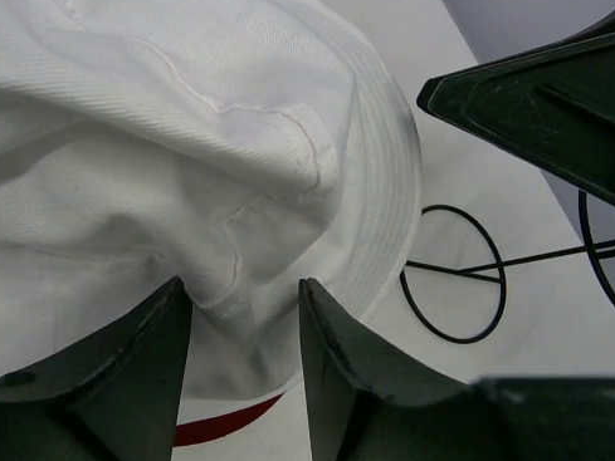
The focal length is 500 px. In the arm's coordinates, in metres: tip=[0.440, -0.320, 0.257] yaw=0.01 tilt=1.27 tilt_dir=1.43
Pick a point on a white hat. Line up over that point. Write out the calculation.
White hat: pixel (113, 109)
Going straight down, the gripper lands at: (247, 286)
Error right in the picture ≈ -0.048 m
Error up in the picture ≈ 0.031 m
Picture right, in the arm's axes = (cos(yaw), sin(yaw)) = (cos(0.01), sin(0.01)) = (1.000, 0.010)
Picture up, in the arm's axes = (-sin(yaw), cos(yaw)) = (-0.010, 1.000)
Move = error right · picture right + error up · picture up = -0.048 · (1.000, 0.010) + 0.031 · (-0.010, 1.000) = (-0.048, 0.031) m
New position = tip + move = (0.440, -0.320) + (-0.048, 0.031) = (0.392, -0.289) m
Length of the move = √((-0.048)² + 0.031²) = 0.057 m
Already lined up (within 0.02 m)? 0.057 ≥ 0.02, so no
